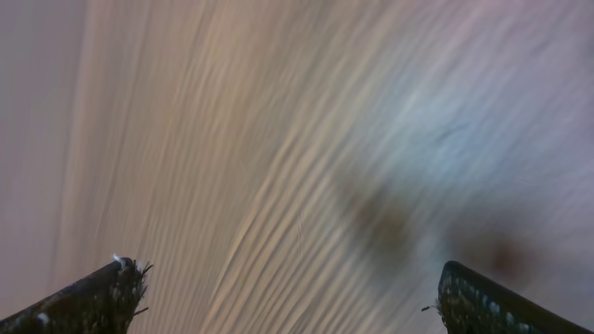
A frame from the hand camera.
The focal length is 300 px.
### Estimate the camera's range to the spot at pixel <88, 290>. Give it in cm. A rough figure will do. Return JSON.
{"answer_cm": 7}

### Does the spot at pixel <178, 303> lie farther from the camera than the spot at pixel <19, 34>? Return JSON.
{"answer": false}

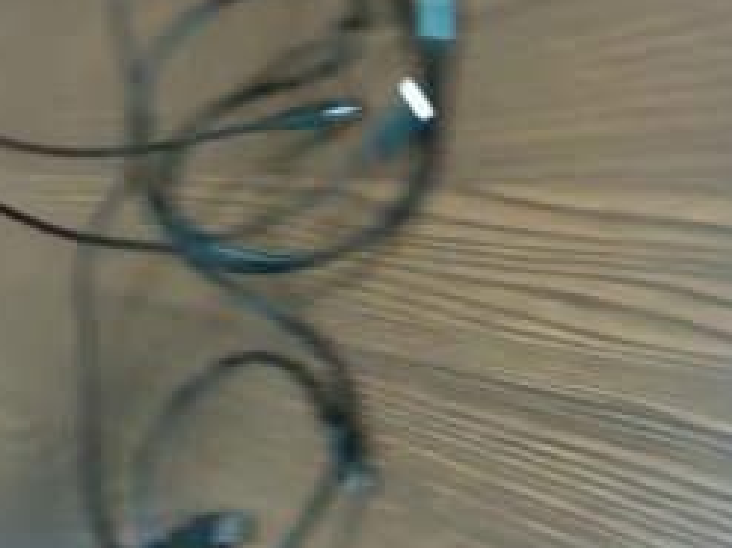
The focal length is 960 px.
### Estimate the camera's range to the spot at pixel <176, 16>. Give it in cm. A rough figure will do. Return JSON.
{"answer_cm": 61}

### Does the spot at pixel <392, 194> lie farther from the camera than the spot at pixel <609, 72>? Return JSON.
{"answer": true}

